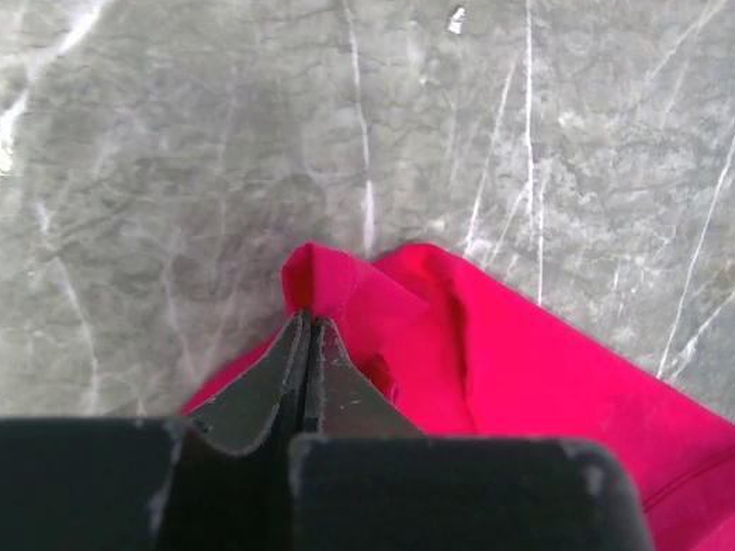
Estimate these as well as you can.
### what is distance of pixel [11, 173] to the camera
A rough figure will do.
I'd say 0.18 m.

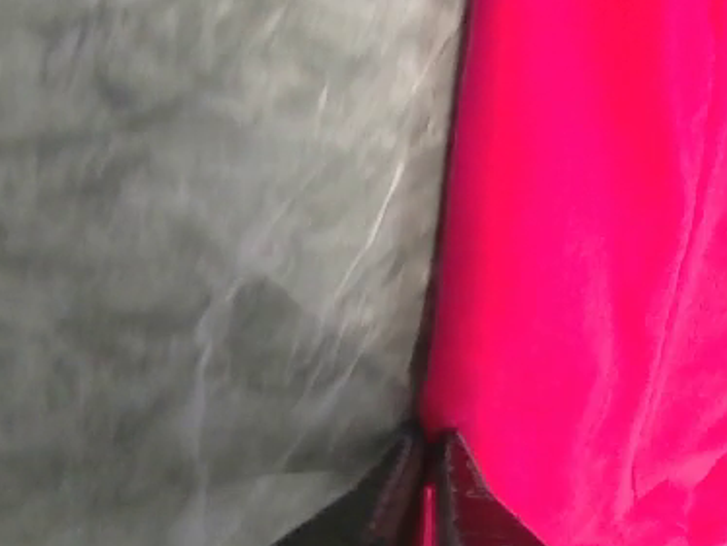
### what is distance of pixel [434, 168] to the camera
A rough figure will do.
I'd say 0.12 m.

